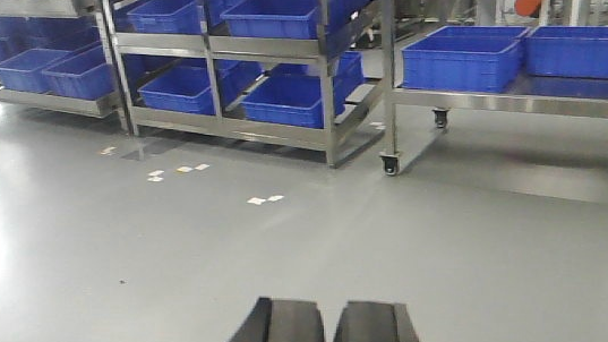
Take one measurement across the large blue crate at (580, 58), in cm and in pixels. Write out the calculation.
Actual size ≈ 21.4 cm
Edge pixels: (580, 77), (581, 27)
Size in the image = √((581 − 580)² + (77 − 27)²) = 50 px
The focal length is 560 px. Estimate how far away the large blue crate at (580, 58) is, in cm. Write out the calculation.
Depth = focal length × actual size ÷ size in the image = 560 × 21.4 ÷ 50 = 239.7 cm
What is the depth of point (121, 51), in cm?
283.4
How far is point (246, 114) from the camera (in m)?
2.715
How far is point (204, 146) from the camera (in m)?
2.858
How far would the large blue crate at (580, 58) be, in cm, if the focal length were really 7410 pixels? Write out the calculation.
Depth = focal length × actual size ÷ size in the image = 7410 × 21.4 ÷ 50 = 3171.5 cm
